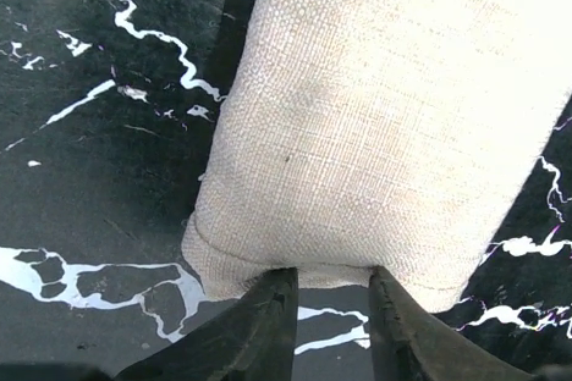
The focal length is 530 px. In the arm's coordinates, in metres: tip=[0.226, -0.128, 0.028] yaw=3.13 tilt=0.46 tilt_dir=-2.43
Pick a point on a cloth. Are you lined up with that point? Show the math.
Cloth: at (433, 20)
Spot straight below the gripper: (330, 271)
Offset right in the image ≈ 0.017 m
Offset up in the image ≈ 0.070 m
Image right, in the arm's axes = (cos(yaw), sin(yaw)) = (cos(3.13), sin(3.13)) = (-1.000, 0.012)
Image up, in the arm's axes = (-sin(yaw), cos(yaw)) = (-0.012, -1.000)
Move = offset right × image right + offset up × image up = 0.017 × (-1.000, 0.012) + 0.070 × (-0.012, -1.000) = (-0.018, -0.070) m
Target = tip + move = (0.226, -0.128) + (-0.018, -0.070) = (0.208, -0.198) m
Distance to move = √((-0.018)² + (-0.070)²) = 0.072 m
Lined up (within 0.02 m)? 0.072 ≥ 0.02, so no
